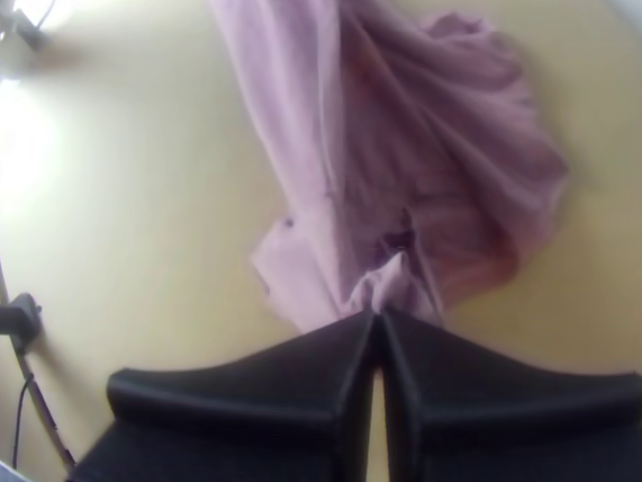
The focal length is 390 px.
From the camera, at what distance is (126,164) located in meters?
0.314

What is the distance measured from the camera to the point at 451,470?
1.37 inches

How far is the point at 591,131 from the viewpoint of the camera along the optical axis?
0.284m

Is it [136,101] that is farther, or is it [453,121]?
[136,101]

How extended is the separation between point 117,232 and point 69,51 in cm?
26.3

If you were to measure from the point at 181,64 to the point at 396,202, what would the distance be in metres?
0.246

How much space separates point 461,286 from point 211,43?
316mm

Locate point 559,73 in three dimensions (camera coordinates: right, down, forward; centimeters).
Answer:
(22.8, -16.3, 29.8)

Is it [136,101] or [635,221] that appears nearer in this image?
[635,221]

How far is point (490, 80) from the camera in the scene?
0.909 feet

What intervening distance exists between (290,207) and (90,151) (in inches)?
8.76

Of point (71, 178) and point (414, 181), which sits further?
point (71, 178)

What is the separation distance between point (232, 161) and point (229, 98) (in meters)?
0.061

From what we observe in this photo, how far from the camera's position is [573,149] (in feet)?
0.927

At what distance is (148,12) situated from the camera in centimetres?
35.3

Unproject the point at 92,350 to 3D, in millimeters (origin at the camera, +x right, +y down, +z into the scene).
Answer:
(-201, 96, 284)

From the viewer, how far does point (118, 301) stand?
290mm

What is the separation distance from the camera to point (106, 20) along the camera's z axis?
0.359m

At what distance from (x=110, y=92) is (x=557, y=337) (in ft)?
1.528

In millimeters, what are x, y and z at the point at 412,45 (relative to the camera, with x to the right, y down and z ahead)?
(71, -162, 285)

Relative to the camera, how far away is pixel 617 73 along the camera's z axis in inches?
11.59
